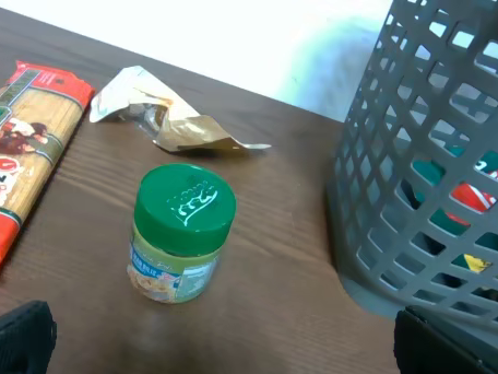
### Which way should the crumpled beige wrapper slide to reach the farther side edge of the photo, left or right?
(a) left (b) right
b

### Towing the green-lidded jar and the crumpled beige wrapper away from the lens together, is the green-lidded jar the trailing one?
(a) yes (b) no
a

### After a horizontal flip of this photo, the crumpled beige wrapper would be on which side of the gripper: left or right?
(a) right (b) left
a

